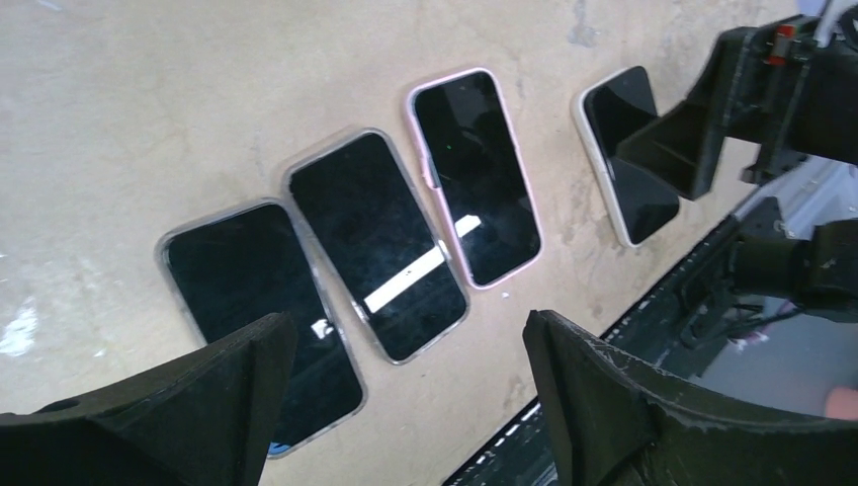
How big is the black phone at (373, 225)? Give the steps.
Actual size: about 14.6 cm
Endpoints: (329, 150), (438, 337)
Apparent size = sqrt((438 - 329)^2 + (337 - 150)^2) = 216 px
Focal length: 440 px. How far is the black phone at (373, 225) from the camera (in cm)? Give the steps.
Depth = focal length * actual size / apparent size = 440 * 14.6 / 216 = 29.7 cm
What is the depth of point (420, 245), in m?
0.297
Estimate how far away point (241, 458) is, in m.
0.105
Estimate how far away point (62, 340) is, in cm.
21.8
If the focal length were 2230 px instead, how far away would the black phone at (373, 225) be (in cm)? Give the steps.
Depth = focal length * actual size / apparent size = 2230 * 14.6 / 216 = 150.7 cm
